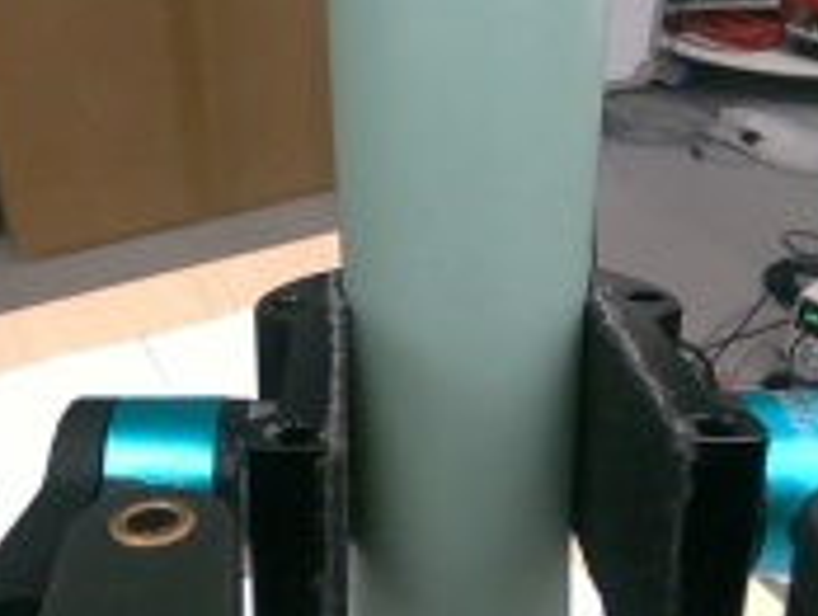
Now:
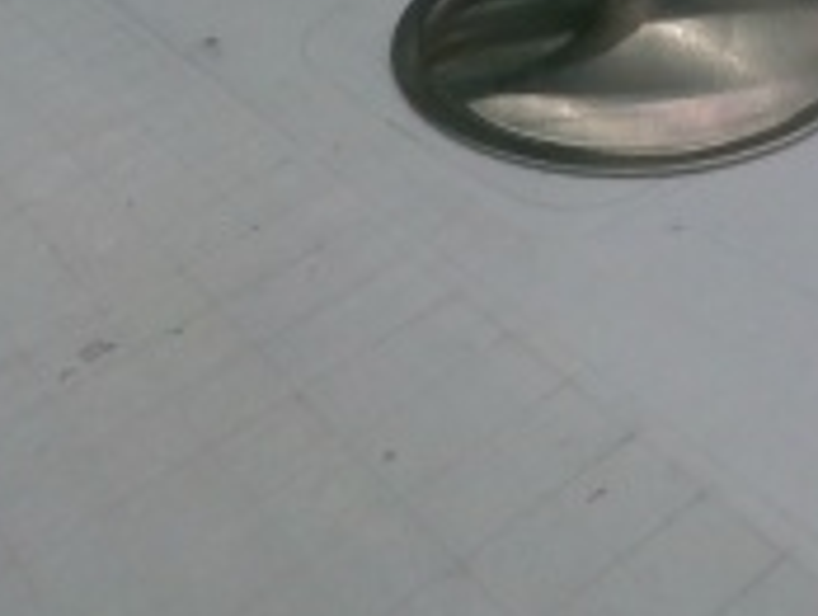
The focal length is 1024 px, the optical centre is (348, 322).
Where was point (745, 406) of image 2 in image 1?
out of view
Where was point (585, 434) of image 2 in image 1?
out of view
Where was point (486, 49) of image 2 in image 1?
out of view
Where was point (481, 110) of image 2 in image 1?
out of view
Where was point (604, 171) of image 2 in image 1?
out of view
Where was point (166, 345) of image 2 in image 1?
out of view
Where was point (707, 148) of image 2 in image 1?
out of view
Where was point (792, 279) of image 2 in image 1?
out of view
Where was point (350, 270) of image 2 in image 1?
out of view
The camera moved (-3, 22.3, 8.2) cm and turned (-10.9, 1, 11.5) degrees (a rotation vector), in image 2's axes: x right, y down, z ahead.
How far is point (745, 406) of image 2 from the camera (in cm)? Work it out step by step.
Match in image 1: out of view, so can't triangulate
Depth by eye ≈ 21.7 cm
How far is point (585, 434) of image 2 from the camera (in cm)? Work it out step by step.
Match in image 1: out of view, so can't triangulate
Depth by eye ≈ 21.8 cm
